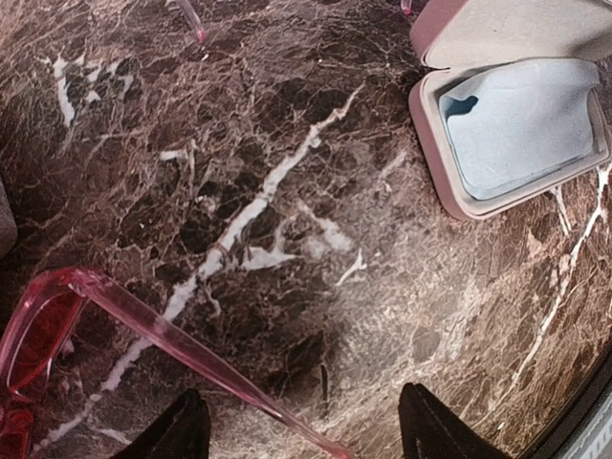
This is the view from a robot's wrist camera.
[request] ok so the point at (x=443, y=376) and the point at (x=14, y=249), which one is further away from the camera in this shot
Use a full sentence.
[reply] From the camera's viewpoint, the farther of the point at (x=443, y=376) and the point at (x=14, y=249) is the point at (x=443, y=376).
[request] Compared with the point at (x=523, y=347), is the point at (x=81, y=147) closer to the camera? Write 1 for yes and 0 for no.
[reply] 1
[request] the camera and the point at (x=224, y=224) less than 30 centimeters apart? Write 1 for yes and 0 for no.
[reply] 1
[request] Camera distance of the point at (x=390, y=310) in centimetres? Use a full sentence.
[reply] From where the picture was taken, the point at (x=390, y=310) is about 13.4 centimeters away.
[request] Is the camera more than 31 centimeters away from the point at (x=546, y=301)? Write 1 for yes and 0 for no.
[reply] 0
